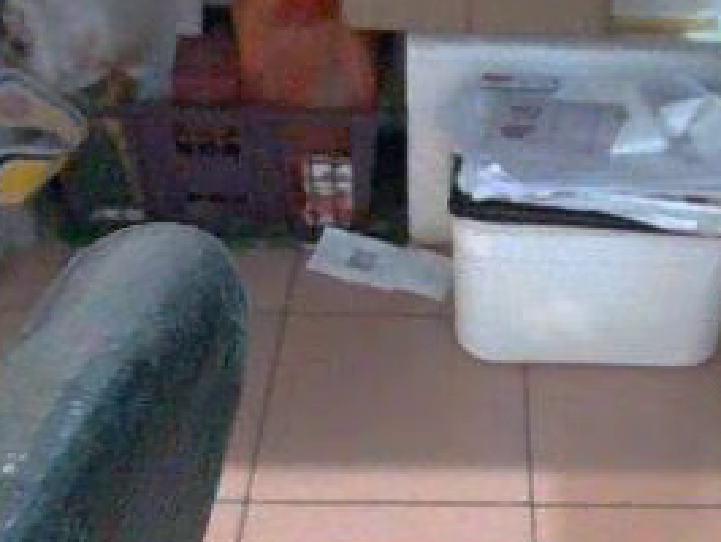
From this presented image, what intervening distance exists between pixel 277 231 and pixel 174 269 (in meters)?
1.194

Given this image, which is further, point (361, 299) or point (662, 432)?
point (361, 299)

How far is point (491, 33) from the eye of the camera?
3.668 feet

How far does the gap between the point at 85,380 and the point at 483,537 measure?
3.068ft

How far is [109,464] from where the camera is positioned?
7.3 cm

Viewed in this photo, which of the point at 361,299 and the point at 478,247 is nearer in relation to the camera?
the point at 478,247

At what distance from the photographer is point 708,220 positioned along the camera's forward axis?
98.7 centimetres

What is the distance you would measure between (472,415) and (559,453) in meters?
0.095

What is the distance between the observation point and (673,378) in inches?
43.91

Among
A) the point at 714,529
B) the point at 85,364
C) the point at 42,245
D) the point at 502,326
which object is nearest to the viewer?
the point at 85,364

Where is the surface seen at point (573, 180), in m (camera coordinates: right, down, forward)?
(0.195, -0.083, 0.992)

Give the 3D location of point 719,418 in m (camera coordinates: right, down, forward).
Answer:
(0.358, 0.149, 1.069)

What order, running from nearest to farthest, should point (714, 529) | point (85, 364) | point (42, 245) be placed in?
point (85, 364) → point (714, 529) → point (42, 245)

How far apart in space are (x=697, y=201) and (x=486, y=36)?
283mm

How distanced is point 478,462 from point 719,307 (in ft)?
0.944

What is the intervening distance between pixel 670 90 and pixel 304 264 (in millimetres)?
456

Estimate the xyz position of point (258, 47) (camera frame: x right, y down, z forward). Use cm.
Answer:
(-10.2, -23.2, 116.8)

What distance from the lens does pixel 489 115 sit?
41.52 inches

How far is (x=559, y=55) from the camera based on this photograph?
1092 millimetres

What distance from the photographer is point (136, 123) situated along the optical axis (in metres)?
1.206

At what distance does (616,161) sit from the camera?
1007mm

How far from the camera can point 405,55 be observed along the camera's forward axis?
43.47 inches
